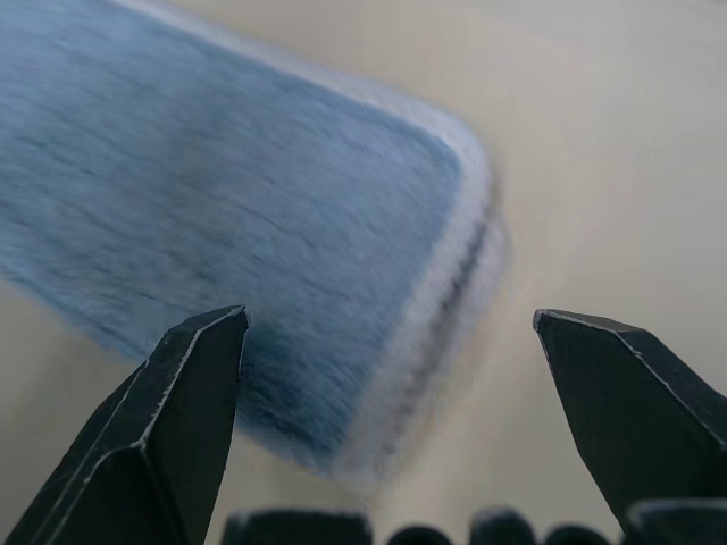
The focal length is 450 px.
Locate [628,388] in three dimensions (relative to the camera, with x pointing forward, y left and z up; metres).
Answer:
(0.071, -0.043, -0.018)

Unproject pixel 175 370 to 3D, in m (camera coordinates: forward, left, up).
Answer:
(0.066, 0.027, -0.014)

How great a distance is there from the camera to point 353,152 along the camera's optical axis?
13.2 centimetres

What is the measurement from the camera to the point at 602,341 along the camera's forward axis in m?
0.077

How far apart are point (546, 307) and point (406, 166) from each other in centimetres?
5.5

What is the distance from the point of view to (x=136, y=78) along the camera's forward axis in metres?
0.145

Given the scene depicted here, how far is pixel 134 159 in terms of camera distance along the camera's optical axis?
131mm

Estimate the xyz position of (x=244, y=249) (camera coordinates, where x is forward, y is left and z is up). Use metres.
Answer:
(0.117, 0.029, 0.006)

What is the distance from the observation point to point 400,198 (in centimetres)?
12.5

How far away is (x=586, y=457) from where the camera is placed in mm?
83

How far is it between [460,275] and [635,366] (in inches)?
2.07

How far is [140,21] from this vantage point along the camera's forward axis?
0.159 metres

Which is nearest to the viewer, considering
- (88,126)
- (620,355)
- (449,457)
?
(620,355)

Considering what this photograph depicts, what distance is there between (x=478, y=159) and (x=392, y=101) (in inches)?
1.32

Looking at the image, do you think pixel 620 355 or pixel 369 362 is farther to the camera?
pixel 369 362

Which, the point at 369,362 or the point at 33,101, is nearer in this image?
the point at 369,362

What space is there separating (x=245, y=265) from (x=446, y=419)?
62mm

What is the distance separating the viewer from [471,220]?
12.5 centimetres

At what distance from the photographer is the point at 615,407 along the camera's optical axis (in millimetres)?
74

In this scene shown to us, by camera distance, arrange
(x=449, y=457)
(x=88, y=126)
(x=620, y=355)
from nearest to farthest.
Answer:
(x=620, y=355) < (x=449, y=457) < (x=88, y=126)

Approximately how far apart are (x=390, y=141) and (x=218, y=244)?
5.8 cm

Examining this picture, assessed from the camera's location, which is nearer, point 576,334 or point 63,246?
point 576,334

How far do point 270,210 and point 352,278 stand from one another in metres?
0.030
